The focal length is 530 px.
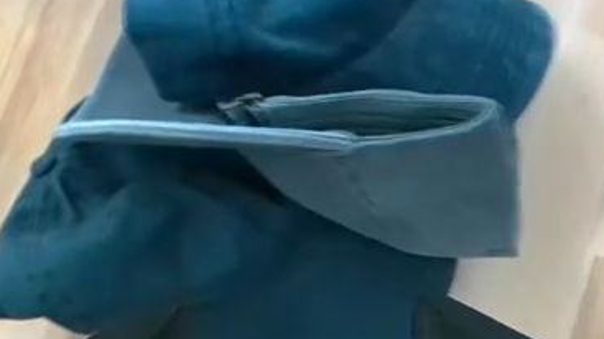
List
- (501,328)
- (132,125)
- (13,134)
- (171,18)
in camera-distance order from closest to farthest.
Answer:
(501,328) < (132,125) < (171,18) < (13,134)

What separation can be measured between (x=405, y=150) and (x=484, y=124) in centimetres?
2.6

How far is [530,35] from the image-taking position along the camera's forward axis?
10.64 inches

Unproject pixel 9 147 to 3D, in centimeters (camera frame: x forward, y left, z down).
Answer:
(29.2, 16.5, -1.3)

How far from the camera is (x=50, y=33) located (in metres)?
0.308

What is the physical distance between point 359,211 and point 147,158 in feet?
0.308

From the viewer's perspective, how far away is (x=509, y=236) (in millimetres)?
222

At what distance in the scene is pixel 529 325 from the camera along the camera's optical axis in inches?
11.67

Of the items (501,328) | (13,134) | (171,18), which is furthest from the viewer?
(13,134)

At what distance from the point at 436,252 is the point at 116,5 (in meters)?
0.228

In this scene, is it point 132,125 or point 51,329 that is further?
point 51,329

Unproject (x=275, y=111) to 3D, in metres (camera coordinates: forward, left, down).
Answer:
(0.220, 0.011, -0.023)

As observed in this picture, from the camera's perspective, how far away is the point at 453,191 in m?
0.200

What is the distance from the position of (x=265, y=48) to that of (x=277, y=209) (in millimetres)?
72

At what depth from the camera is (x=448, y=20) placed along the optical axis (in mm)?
258

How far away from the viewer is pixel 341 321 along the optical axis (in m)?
0.264

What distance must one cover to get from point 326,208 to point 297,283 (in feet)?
0.180

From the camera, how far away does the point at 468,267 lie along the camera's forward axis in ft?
0.985

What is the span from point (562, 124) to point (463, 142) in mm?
175

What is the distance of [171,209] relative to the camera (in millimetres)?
225

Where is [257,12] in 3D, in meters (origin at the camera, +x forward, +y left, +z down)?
(0.235, 0.019, -0.066)

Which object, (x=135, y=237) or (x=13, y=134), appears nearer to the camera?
(x=135, y=237)

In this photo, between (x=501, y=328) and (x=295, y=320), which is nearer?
(x=501, y=328)
